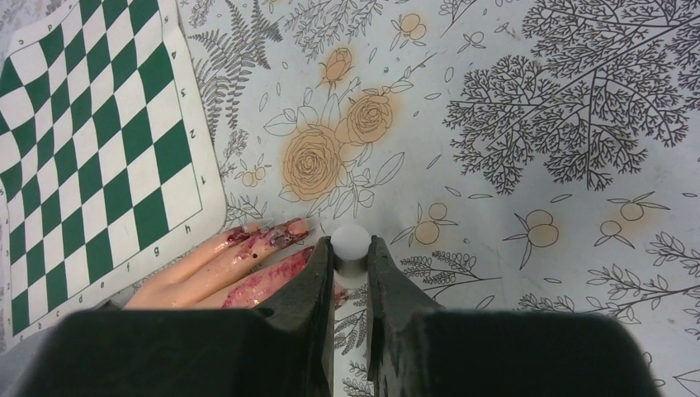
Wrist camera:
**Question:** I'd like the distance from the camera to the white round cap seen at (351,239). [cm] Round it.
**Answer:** 13 cm

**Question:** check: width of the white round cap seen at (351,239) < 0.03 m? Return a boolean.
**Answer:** true

